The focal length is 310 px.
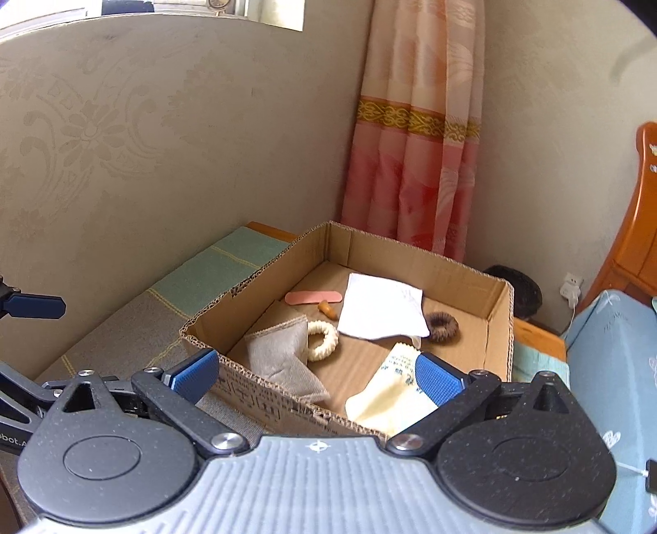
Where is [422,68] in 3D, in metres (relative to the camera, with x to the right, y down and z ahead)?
(0.243, -0.499, 0.556)

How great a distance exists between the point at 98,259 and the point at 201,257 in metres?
0.163

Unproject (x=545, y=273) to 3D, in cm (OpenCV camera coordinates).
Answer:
(89.4, -3.4, 96.1)

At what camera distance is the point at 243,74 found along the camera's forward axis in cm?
37.5

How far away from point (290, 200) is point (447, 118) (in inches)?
16.84

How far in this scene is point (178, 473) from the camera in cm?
4.2

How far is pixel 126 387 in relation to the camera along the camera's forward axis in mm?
77

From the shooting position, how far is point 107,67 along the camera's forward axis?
20.5cm

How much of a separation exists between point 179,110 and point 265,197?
0.848 feet

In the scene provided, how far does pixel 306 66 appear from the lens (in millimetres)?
479

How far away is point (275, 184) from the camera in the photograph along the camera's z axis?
1.850ft

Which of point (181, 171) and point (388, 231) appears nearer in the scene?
point (181, 171)

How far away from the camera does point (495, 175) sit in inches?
35.77

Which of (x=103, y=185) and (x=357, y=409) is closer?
(x=357, y=409)

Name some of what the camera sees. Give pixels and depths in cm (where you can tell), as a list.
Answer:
- cream knitted ring (328, 341)
- open brown cardboard box (499, 324): 29.3 cm

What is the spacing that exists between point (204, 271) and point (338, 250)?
18.9 centimetres

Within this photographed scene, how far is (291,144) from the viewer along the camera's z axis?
1.815 ft

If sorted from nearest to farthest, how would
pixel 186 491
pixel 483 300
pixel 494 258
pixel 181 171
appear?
pixel 186 491 → pixel 483 300 → pixel 181 171 → pixel 494 258
